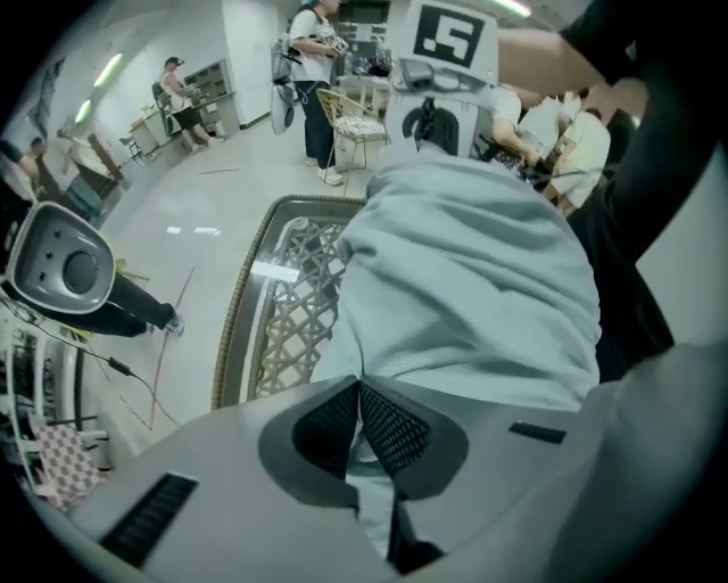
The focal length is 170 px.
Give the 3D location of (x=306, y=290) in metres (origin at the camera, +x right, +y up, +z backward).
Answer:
(-0.082, 0.002, -0.259)

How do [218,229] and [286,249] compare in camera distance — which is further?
[218,229]

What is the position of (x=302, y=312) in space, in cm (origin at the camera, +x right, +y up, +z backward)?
(-8.6, -3.1, -24.6)

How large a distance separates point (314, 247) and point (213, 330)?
3.301ft

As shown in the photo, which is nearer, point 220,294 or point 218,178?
point 220,294

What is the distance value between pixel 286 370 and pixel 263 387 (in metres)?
0.042

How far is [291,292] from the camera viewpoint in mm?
256

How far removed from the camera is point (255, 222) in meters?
1.126

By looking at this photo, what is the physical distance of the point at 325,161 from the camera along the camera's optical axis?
1.293 meters

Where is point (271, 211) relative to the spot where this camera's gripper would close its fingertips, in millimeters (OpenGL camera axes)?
(-182, 213, -188)

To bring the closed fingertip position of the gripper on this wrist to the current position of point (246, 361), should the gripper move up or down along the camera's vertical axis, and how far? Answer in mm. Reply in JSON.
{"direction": "down", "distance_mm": 47}

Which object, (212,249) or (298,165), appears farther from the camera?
(298,165)

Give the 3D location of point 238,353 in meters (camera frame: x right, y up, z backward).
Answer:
(-0.177, -0.090, -0.212)

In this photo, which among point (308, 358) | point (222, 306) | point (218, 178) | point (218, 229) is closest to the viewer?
point (308, 358)

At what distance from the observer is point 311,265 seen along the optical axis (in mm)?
274

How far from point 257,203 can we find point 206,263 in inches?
24.82

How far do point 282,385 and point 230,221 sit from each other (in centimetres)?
147.1

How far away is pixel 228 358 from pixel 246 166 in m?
2.156

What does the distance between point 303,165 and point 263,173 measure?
0.404 metres

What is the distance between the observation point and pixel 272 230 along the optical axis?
292 millimetres

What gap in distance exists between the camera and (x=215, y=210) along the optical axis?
1.159 metres

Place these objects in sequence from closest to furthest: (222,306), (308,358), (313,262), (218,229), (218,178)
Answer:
(308,358), (313,262), (222,306), (218,229), (218,178)

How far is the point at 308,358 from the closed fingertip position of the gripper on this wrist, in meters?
0.144

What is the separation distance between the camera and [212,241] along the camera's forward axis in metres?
1.040

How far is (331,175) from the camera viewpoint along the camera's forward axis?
1361 millimetres

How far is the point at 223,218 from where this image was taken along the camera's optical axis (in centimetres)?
112.8
